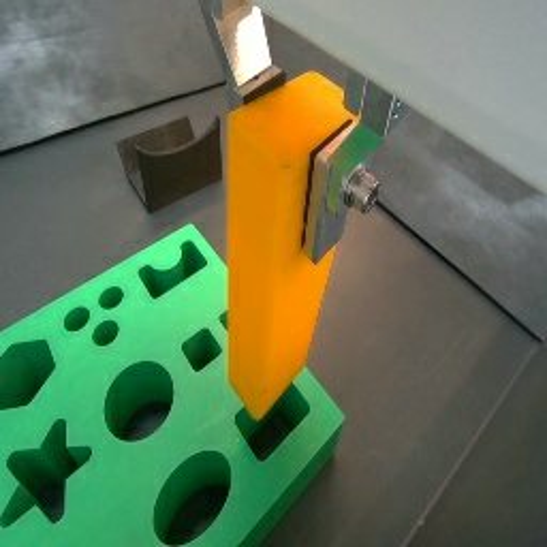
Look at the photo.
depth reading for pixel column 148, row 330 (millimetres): 298
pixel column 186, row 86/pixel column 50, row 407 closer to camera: pixel column 50, row 407
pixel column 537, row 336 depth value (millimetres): 369
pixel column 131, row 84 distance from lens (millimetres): 621
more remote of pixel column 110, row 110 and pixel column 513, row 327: pixel column 110, row 110
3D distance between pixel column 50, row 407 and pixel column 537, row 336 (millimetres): 482
